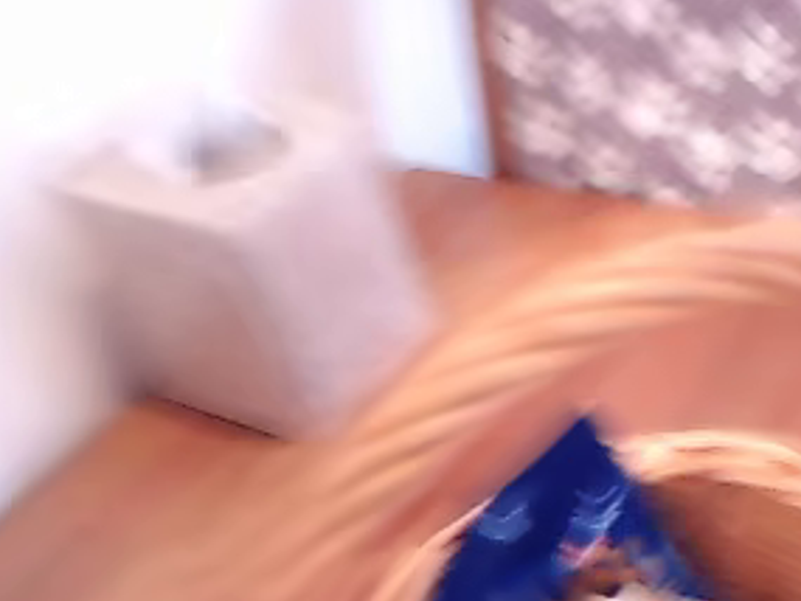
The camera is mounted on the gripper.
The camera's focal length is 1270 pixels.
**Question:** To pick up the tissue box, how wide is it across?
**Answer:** approx. 14.4 cm

